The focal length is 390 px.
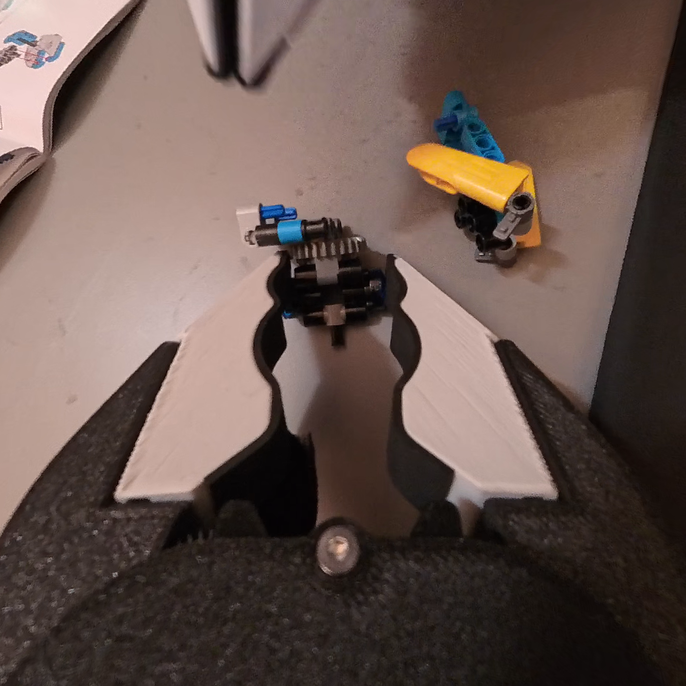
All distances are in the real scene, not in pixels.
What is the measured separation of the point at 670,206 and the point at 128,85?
9.63 inches

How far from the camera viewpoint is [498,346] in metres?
0.093

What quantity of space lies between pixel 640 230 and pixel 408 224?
83 millimetres

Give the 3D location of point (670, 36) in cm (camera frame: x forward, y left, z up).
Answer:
(15.3, -14.1, 13.3)

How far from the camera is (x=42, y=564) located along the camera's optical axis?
5.8 cm

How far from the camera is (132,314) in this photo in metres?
0.167

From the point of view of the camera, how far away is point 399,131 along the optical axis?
6.41 inches

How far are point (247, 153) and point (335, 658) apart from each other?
0.179 m

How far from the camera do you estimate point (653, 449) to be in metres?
0.118

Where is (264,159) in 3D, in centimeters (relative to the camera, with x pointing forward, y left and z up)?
(16.9, 3.6, 8.5)

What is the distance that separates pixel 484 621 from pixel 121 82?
0.251 metres

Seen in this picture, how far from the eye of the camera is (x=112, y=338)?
16.6 cm

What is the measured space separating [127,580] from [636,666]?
5.9 centimetres

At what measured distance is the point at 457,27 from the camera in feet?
0.545

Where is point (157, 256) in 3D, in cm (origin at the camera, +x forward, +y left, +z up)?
(16.9, 8.2, 4.0)

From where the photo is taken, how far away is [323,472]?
148 millimetres

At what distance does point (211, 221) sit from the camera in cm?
16.8
